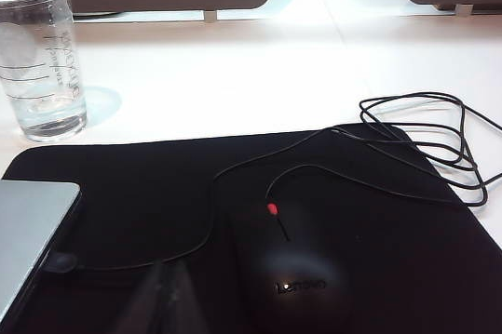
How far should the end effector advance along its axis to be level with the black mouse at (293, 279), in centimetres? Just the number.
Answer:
8.6
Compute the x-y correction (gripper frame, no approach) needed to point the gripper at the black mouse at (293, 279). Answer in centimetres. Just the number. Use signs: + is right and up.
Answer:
5.1, -11.1
